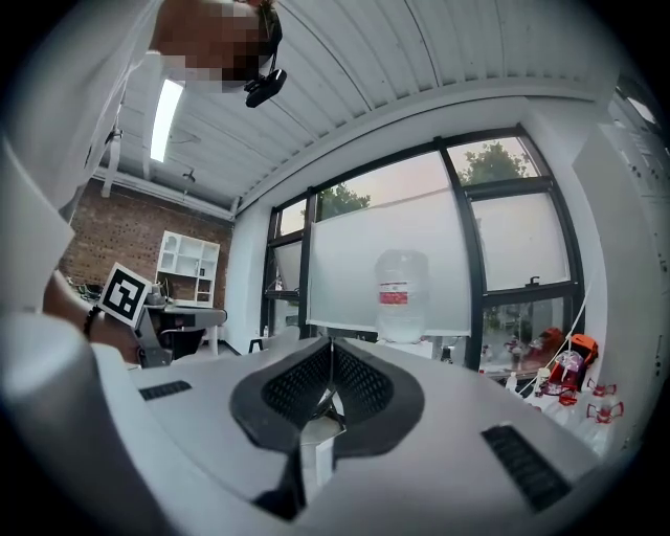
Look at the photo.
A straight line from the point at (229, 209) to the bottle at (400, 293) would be 11.9 ft long.
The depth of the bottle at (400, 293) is 2.2 ft.
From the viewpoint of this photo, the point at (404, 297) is 2.2 ft away.
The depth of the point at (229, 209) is 9.6 ft.
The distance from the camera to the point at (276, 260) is 8.1 ft.
